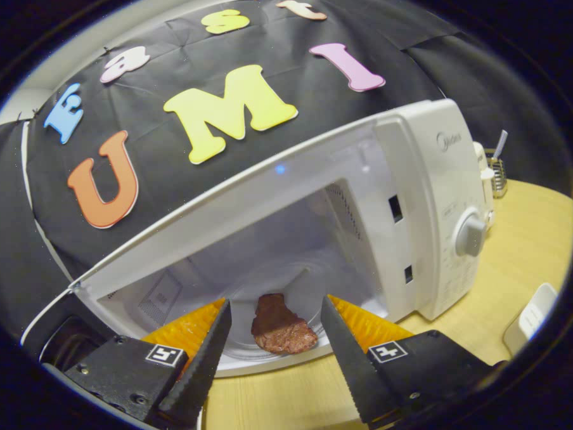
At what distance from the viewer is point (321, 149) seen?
99 mm

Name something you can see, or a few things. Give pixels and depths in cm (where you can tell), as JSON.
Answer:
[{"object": "white microwave oven", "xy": [429, 198], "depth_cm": 11.2}, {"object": "food", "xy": [282, 330], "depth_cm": 20.4}, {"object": "dial", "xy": [471, 234]}]

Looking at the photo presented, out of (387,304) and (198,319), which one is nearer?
(198,319)

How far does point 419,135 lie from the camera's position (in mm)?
98

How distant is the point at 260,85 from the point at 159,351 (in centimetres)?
71.1

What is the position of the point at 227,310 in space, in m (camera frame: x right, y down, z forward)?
(-0.042, 0.079, 0.129)

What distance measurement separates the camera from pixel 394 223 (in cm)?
14.0

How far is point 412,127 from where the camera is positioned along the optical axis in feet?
0.32

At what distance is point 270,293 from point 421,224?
8.93 inches

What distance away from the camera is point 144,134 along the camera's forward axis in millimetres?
477

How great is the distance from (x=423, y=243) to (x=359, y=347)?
0.11 metres

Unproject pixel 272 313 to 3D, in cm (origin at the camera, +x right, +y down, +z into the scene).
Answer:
(-1.6, 14.4, 23.5)

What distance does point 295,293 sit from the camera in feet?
0.86

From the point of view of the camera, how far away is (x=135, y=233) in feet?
1.65

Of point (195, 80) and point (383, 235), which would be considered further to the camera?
point (195, 80)

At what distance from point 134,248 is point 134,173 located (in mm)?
565

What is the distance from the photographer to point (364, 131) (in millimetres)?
102

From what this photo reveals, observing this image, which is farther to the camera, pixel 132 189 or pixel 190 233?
pixel 132 189
